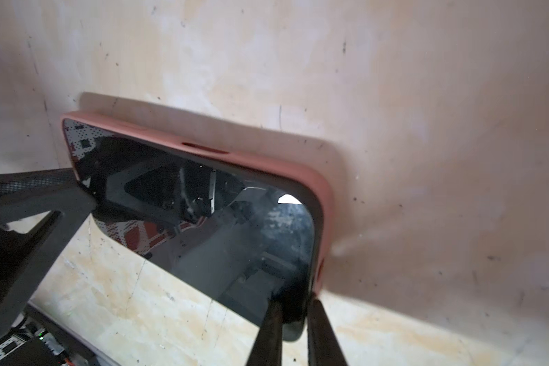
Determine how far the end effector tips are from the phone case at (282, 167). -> That's about 6 cm.
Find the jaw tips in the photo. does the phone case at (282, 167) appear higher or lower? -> In the photo, the phone case at (282, 167) appears higher than the jaw tips.
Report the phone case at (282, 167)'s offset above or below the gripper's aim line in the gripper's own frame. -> You'd move 6 cm up.
